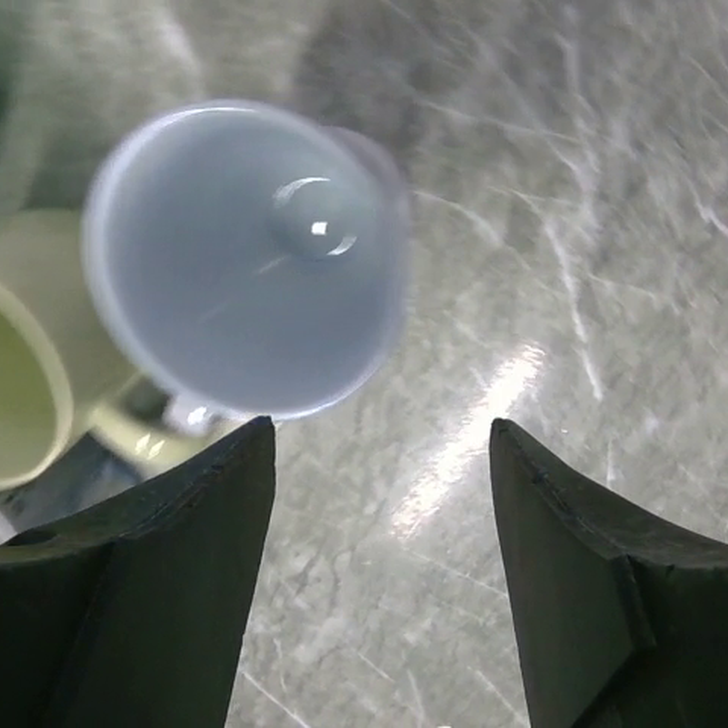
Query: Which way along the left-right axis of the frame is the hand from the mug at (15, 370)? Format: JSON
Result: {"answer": "right"}
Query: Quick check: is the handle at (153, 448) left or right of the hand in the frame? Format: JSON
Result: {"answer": "left"}
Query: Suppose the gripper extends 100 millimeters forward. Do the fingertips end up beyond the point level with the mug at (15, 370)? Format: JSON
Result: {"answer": true}
